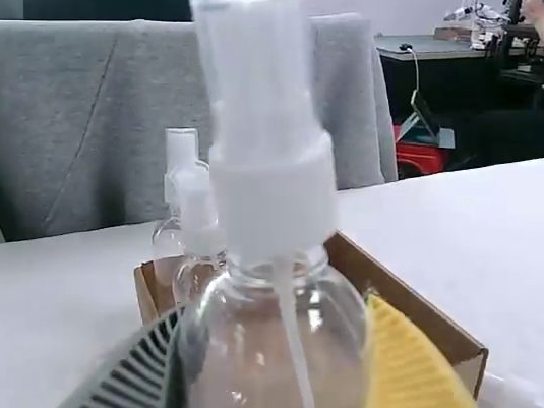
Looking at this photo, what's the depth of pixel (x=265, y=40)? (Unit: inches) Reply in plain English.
From where the picture was taken, pixel (x=265, y=40) is about 2.8 inches away.
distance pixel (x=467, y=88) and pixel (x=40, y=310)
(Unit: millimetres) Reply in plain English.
Pixel (x=467, y=88) and pixel (x=40, y=310) sit about 2094 millimetres from each other.
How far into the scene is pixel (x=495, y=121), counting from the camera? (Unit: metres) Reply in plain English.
Pixel (x=495, y=121) sits 1.732 metres from the camera.
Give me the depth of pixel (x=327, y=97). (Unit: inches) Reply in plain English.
Along the camera's viewing axis, pixel (x=327, y=97) is 22.1 inches out.
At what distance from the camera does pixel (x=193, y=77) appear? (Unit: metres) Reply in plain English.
Looking through the camera, pixel (x=193, y=77) is about 0.471 metres away.
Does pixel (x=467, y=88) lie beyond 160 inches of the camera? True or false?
False.
